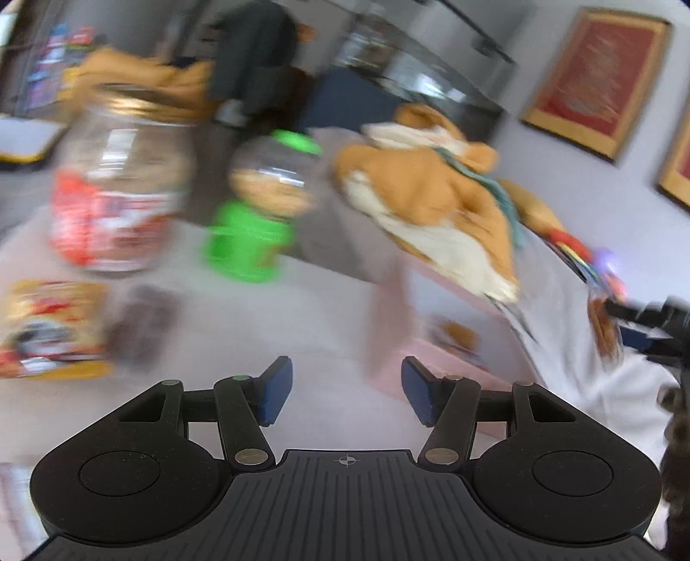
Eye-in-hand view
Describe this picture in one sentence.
A black gripper with blue-grey fingertips reaches over a pale table holding snack packets, containers and an open box, with a bundled orange and cream blanket on a couch behind.
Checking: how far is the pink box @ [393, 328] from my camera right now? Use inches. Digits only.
12.0
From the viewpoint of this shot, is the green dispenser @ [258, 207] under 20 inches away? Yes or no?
Yes
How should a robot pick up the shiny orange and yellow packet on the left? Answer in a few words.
Pinch an edge gently, without crushing it.
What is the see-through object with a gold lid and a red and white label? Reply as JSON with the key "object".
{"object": "jar"}
